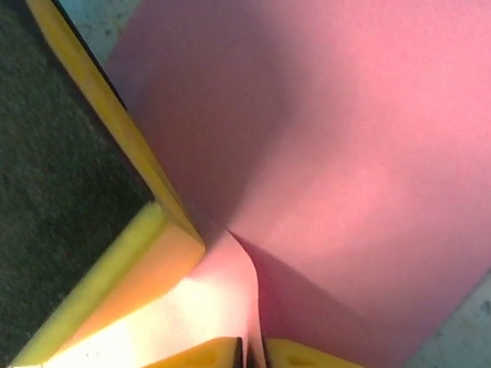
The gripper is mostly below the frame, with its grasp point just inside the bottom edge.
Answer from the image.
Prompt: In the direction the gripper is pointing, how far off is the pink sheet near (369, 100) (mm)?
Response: 17 mm along the approach axis.

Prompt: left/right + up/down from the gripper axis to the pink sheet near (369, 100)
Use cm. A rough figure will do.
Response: It's 2 cm to the right and 5 cm up.

